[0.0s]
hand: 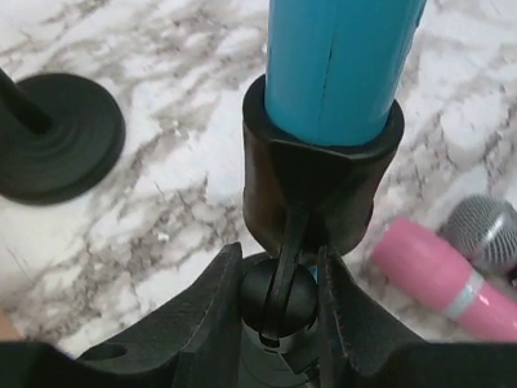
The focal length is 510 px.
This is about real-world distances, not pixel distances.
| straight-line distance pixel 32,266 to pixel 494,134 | 14.5 inches. |
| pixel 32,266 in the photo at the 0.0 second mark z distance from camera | 14.6 inches. |
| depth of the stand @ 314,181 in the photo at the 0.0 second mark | 5.0 inches. |
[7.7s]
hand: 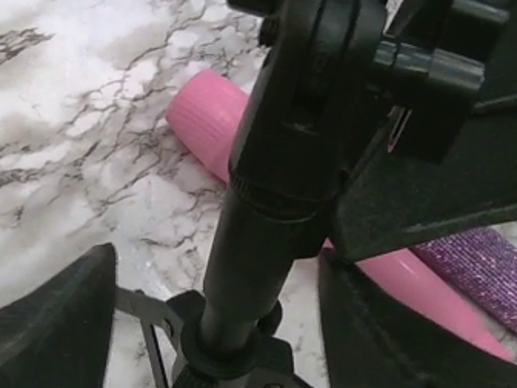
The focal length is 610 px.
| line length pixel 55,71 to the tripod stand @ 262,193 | 9.8 inches. |
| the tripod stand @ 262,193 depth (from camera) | 4.6 inches. |
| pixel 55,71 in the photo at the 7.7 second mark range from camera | 12.9 inches. |
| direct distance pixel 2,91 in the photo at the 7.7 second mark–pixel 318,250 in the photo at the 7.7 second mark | 9.3 inches. |
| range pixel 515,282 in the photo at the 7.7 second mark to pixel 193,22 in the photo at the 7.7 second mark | 10.0 inches. |
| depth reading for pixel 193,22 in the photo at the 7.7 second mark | 15.3 inches. |
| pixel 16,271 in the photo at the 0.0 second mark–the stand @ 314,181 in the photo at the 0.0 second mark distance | 12.2 inches. |
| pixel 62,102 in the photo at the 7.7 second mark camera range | 12.6 inches. |
